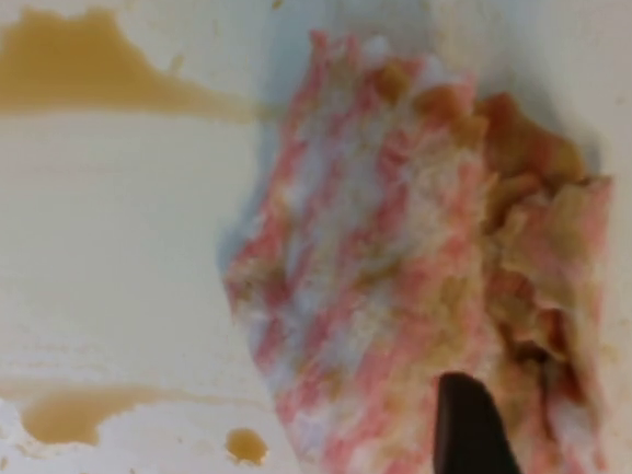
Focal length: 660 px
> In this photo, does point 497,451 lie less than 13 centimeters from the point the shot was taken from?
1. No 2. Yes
2
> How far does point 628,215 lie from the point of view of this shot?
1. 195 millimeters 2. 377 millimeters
1
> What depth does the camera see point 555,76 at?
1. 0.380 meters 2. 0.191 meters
2
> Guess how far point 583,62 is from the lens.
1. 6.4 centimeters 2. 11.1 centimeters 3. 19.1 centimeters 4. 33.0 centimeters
3
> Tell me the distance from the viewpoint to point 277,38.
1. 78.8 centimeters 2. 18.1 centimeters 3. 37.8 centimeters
2
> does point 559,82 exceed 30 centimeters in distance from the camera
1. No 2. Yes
1
